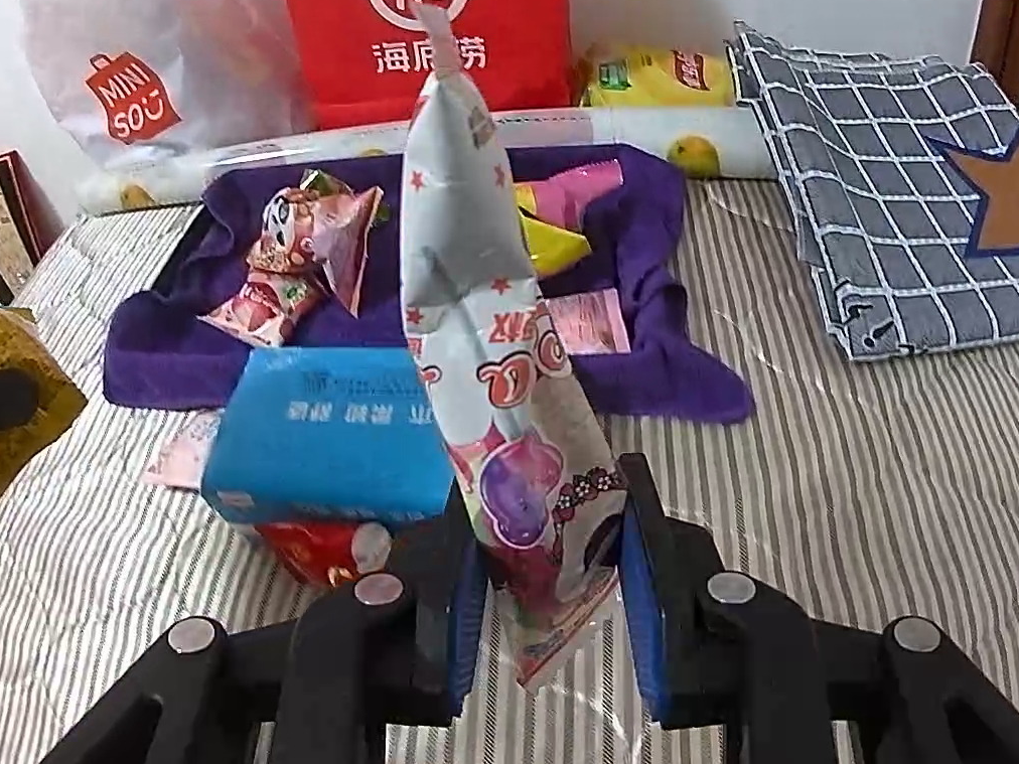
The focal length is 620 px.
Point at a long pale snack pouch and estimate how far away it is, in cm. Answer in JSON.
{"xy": [471, 260], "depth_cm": 8.9}
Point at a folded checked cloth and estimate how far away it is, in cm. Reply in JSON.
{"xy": [894, 179], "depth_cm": 40.0}
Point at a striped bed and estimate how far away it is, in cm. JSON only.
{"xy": [864, 521], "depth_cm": 26.6}
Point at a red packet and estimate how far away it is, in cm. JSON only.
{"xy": [315, 547], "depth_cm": 22.6}
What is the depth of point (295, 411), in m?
0.256
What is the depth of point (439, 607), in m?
0.074
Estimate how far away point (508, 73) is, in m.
0.465
